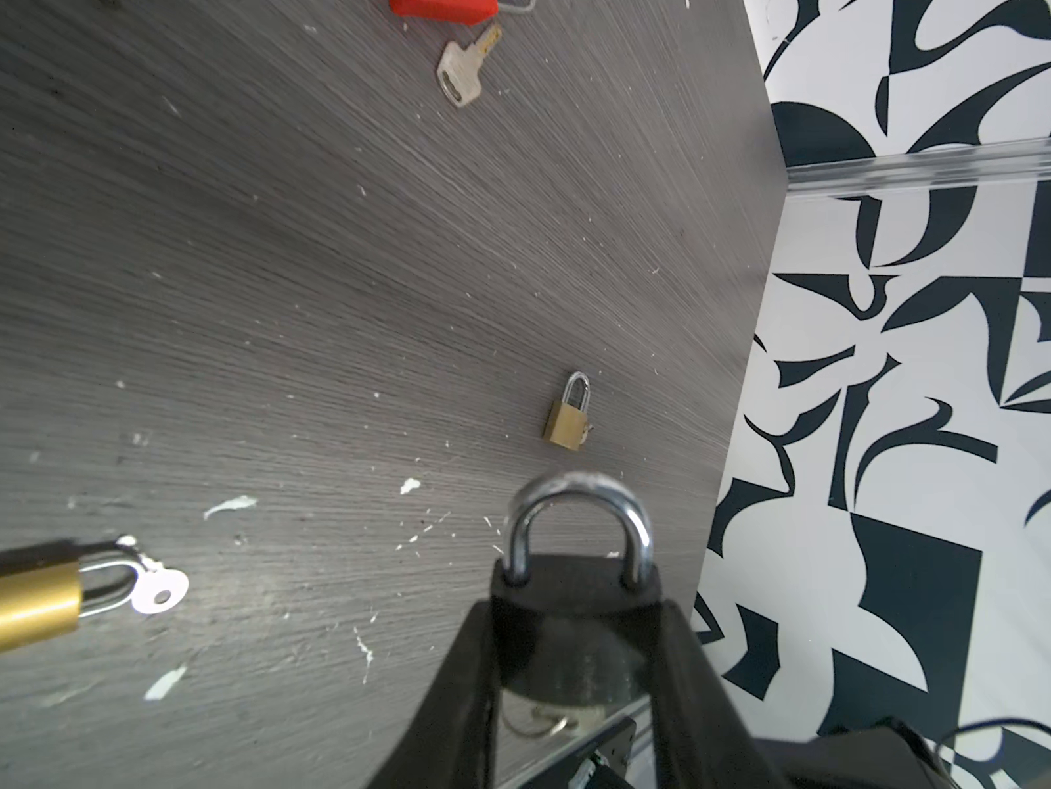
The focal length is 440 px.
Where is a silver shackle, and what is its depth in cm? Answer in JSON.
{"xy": [591, 486], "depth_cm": 7.4}
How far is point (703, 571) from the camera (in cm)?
68.3
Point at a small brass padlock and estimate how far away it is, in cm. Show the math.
Location: (569, 425)
Edges: (560, 446), (587, 377)
Span in pixels = sqrt((587 - 560)^2 + (446 - 377)^2) = 74 px
Actual span: about 5.4 cm
Depth = focal length * actual span / span in pixels = 440 * 5.4 / 74 = 32.1 cm
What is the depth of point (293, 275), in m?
0.172
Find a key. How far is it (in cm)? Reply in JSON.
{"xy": [460, 61], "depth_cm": 21.4}
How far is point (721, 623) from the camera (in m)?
0.650
